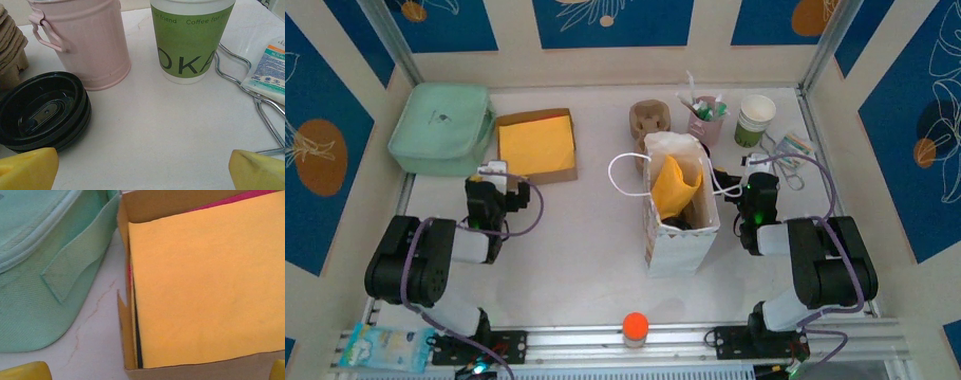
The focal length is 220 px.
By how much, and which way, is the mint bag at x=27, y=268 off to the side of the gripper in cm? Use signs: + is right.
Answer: -8.9
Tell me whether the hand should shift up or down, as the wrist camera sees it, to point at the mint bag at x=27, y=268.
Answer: up
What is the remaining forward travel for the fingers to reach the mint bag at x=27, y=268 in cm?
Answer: 7.0
